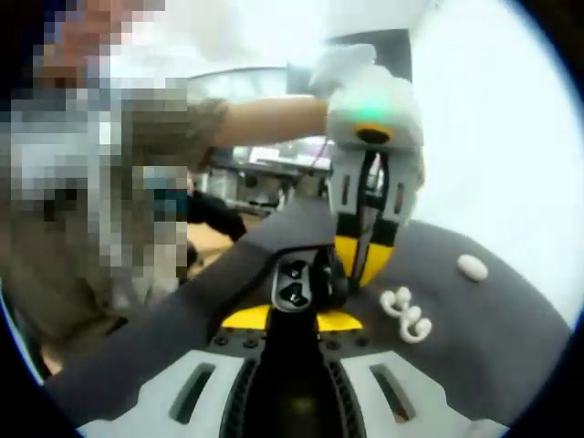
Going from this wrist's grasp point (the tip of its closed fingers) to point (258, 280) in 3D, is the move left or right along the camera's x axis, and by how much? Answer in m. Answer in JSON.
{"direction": "left", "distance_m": 0.040}

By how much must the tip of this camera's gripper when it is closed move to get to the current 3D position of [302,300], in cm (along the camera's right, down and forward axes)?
(-0.6, -1.4, -3.5)

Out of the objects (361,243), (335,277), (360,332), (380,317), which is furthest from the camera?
(361,243)

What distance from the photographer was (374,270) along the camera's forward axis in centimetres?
15.7

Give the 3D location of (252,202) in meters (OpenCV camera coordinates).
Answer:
(-0.427, -0.194, 2.014)

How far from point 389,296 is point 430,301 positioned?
0.204 ft

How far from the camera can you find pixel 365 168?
0.526 feet

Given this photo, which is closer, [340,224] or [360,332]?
[360,332]

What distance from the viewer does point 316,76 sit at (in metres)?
0.102

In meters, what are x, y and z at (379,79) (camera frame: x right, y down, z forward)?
(0.052, -0.084, 0.085)

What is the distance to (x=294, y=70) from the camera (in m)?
0.771

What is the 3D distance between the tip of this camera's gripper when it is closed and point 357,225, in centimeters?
7.7

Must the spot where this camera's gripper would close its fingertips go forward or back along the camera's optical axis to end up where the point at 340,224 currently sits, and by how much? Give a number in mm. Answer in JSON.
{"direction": "forward", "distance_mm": 42}

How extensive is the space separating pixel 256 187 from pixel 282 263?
6.431 feet

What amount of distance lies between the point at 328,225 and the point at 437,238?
1.045 ft

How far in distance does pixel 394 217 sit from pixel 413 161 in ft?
0.167

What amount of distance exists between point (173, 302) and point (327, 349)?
0.107 m

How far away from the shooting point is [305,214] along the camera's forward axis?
0.397 metres

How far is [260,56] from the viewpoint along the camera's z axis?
6.287 feet

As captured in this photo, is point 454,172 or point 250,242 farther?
point 454,172

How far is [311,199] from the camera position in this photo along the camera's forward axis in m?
0.592

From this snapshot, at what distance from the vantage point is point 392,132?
3.76 inches

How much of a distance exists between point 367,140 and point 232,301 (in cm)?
14.7

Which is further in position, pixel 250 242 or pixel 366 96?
pixel 250 242

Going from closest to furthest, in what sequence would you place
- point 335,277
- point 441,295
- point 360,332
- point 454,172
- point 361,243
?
point 360,332
point 335,277
point 441,295
point 361,243
point 454,172

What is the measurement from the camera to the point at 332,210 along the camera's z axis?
17.2cm

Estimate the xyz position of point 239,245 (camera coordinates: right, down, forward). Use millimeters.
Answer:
(-62, 29, 220)
